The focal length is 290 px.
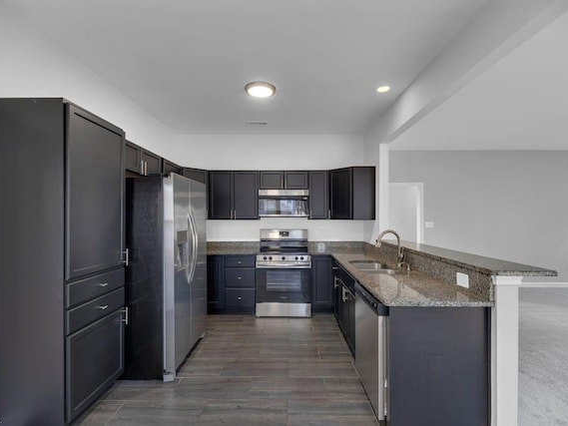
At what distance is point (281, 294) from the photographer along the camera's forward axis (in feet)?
13.7

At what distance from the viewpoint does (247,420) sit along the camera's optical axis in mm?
2047

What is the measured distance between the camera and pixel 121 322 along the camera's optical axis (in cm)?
227

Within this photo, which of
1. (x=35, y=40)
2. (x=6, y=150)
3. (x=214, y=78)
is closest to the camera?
(x=6, y=150)

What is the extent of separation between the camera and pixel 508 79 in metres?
2.81

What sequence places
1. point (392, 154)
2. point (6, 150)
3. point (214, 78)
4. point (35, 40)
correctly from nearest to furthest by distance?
1. point (6, 150)
2. point (35, 40)
3. point (214, 78)
4. point (392, 154)

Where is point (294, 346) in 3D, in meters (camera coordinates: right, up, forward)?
(0.12, -1.45, 3.19)

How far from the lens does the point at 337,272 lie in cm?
367

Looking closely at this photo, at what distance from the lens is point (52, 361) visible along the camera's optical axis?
67.1 inches

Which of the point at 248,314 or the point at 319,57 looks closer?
the point at 319,57

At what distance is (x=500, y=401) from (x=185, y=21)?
304 centimetres

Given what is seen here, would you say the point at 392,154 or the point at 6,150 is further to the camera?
the point at 392,154

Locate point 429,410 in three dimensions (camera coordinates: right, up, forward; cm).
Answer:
(87, -118, 176)

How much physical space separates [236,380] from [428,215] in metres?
4.78

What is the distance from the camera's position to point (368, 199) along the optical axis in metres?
4.14

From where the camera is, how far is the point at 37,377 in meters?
1.71

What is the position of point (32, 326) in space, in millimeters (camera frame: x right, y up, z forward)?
(-1449, -656, 1694)

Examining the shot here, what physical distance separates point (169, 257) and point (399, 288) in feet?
6.22

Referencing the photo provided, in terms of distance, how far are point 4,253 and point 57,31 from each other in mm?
1559

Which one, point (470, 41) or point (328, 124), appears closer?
point (470, 41)

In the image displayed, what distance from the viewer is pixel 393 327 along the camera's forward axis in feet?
5.92

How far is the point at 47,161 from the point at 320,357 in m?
2.76

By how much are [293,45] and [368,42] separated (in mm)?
555
